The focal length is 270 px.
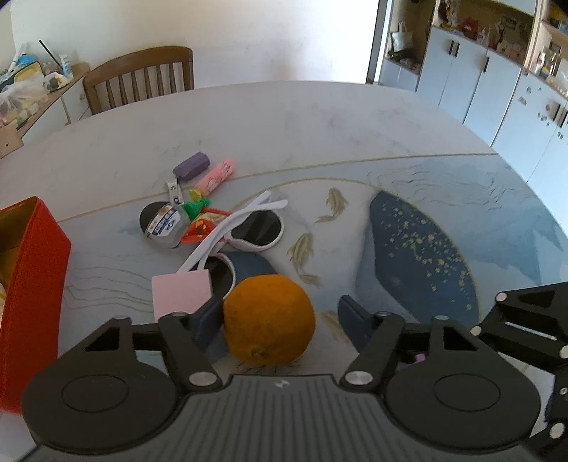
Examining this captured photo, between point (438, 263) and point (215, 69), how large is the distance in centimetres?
111.0

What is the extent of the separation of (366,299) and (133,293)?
0.589 feet

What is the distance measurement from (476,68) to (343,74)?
4.414 feet

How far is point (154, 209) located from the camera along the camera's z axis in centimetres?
21.5

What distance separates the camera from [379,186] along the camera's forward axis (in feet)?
0.896

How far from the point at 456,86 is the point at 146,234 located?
8.083 feet

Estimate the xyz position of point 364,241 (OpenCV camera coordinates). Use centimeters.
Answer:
(7.2, 0.4, 22.3)

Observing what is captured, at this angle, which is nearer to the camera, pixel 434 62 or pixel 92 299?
pixel 92 299

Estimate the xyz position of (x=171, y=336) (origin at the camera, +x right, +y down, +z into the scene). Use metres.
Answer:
(-0.037, 0.034, 0.081)

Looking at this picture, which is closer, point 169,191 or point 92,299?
point 92,299

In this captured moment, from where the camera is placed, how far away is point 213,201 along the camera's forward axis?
24.7 cm

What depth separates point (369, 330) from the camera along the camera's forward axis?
0.340 feet

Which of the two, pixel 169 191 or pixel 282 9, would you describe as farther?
pixel 282 9

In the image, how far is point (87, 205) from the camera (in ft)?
0.787

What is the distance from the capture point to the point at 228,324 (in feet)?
0.418

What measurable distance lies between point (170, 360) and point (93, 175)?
0.312 metres

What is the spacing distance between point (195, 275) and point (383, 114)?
0.407 m

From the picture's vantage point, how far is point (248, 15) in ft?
2.562

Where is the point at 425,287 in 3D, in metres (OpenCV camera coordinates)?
(0.120, 0.042, 0.195)

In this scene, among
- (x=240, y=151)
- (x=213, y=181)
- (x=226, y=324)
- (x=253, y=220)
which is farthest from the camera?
(x=240, y=151)

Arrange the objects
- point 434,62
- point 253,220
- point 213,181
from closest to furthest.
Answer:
point 253,220 → point 213,181 → point 434,62

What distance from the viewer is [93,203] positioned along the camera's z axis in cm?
24.2

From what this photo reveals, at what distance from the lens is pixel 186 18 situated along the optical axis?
71.7cm
